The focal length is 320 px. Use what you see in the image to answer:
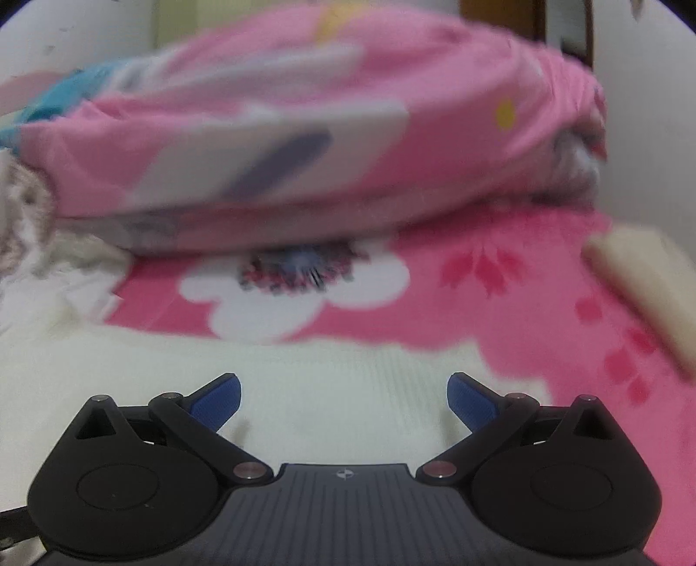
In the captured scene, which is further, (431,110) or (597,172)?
(597,172)

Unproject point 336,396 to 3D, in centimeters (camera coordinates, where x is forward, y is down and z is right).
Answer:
(17.9, 5.5, -0.5)

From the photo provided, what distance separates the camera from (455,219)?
16.50 inches

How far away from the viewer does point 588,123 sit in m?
0.448

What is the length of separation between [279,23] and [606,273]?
0.526 meters

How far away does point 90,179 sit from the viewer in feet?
0.861

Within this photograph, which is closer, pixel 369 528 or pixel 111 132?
pixel 369 528

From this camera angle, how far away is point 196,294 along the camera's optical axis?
11.65 inches

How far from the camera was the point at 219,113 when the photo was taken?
0.235m

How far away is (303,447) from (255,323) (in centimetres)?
13.1

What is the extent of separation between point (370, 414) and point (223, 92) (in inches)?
13.18

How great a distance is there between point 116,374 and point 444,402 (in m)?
0.214

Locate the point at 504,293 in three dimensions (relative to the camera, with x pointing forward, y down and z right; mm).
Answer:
(299, -6, 159)

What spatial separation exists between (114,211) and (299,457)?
13.25 inches

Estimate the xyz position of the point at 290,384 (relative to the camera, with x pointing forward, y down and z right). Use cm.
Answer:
(18.5, 5.0, -3.2)

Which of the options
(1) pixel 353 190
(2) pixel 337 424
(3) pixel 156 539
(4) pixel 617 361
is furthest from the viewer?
(1) pixel 353 190

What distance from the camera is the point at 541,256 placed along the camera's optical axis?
1.181ft

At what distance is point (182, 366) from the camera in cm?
19.0

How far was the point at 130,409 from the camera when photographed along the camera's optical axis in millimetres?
77

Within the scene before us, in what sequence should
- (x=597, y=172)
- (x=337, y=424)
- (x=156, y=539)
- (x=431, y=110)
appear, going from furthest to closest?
(x=597, y=172) > (x=431, y=110) > (x=337, y=424) > (x=156, y=539)

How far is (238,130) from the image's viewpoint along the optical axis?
0.798 ft

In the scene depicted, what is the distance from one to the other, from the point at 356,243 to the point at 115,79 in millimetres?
414

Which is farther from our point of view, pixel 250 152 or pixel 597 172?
pixel 597 172
